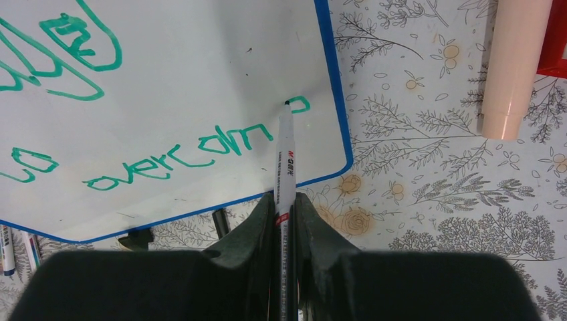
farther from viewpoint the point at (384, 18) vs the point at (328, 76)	point at (384, 18)
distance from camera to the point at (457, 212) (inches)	10.9
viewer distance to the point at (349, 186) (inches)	11.1
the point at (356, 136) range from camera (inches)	10.8
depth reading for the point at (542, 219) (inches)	10.6
